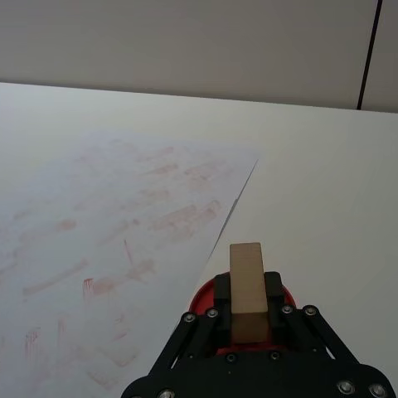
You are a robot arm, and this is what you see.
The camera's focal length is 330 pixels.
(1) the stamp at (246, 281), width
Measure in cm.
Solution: approx. 1.8 centimeters
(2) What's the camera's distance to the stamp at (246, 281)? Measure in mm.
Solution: approx. 169 millimeters
